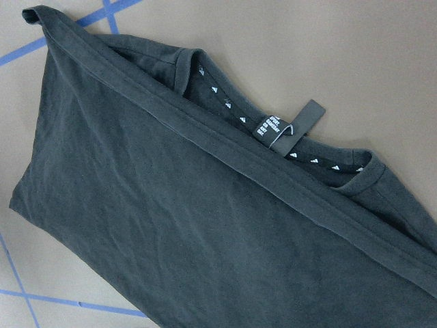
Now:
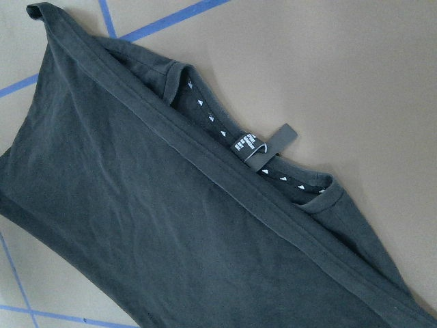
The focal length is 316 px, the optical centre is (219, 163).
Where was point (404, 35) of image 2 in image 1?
out of view
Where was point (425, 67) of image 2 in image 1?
out of view
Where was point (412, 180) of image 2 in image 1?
out of view
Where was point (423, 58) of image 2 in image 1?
out of view
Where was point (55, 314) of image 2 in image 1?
[49, 297]
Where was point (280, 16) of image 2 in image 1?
out of view
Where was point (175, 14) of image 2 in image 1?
out of view
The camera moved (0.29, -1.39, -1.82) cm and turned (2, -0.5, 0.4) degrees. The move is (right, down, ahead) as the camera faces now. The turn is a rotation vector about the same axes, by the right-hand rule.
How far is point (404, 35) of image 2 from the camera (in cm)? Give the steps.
Match in image 1: out of view, so can't triangulate
Estimated depth ≈ 24.4 cm
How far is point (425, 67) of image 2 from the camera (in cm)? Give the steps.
Match in image 1: out of view, so can't triangulate
Estimated depth ≈ 24.3 cm
